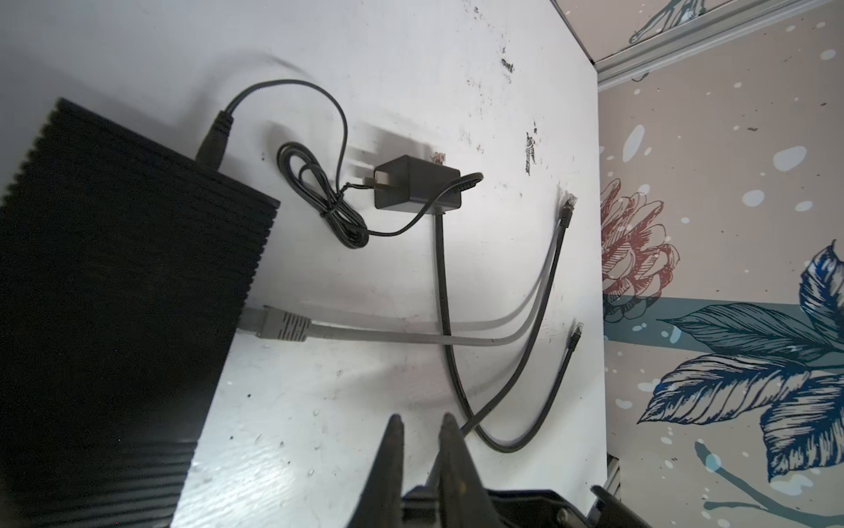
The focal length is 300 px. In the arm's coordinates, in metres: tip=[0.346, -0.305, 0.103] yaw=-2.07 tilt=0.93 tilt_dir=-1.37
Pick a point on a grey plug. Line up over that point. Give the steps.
Grey plug: pixel (282, 327)
Where the gripper would land: (296, 371)
Error right in the image ≈ -0.014 m
Error up in the image ≈ 0.024 m
Image right, in the arm's axes = (cos(yaw), sin(yaw)) = (cos(-2.07), sin(-2.07)) = (-0.479, -0.878)
Image up, in the arm's axes = (-sin(yaw), cos(yaw)) = (0.878, -0.479)
Move = error right · image right + error up · image up = -0.014 · (-0.479, -0.878) + 0.024 · (0.878, -0.479) = (0.028, 0.001) m
Goal = tip + move = (0.346, -0.305) + (0.028, 0.001) = (0.374, -0.304) m
Distance to move = √(0.028² + 0.001²) = 0.028 m
Lined up already (within 0.02 m)? 0.028 ≥ 0.02, so no
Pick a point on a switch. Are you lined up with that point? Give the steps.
Switch: pixel (114, 274)
Where the gripper would land: (296, 371)
Error right in the image ≈ -0.070 m
Error up in the image ≈ 0.046 m
Image right, in the arm's axes = (cos(yaw), sin(yaw)) = (cos(-2.07), sin(-2.07)) = (-0.479, -0.878)
Image up, in the arm's axes = (-sin(yaw), cos(yaw)) = (0.878, -0.479)
Move = error right · image right + error up · image up = -0.070 · (-0.479, -0.878) + 0.046 · (0.878, -0.479) = (0.074, 0.039) m
Goal = tip + move = (0.346, -0.305) + (0.074, 0.039) = (0.420, -0.266) m
Distance to move = √(0.074² + 0.039²) = 0.084 m
Lined up (within 0.02 m)? 0.084 ≥ 0.02, so no
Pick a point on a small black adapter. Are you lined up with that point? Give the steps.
Small black adapter: pixel (416, 187)
Where the gripper would land: (296, 371)
Error right in the image ≈ 0.051 m
Error up in the image ≈ 0.095 m
Image right, in the arm's axes = (cos(yaw), sin(yaw)) = (cos(-2.07), sin(-2.07)) = (-0.479, -0.878)
Image up, in the arm's axes = (-sin(yaw), cos(yaw)) = (0.878, -0.479)
Move = error right · image right + error up · image up = 0.051 · (-0.479, -0.878) + 0.095 · (0.878, -0.479) = (0.059, -0.090) m
Goal = tip + move = (0.346, -0.305) + (0.059, -0.090) = (0.405, -0.395) m
Distance to move = √(0.059² + (-0.090)²) = 0.108 m
Lined up (within 0.02 m)? 0.108 ≥ 0.02, so no
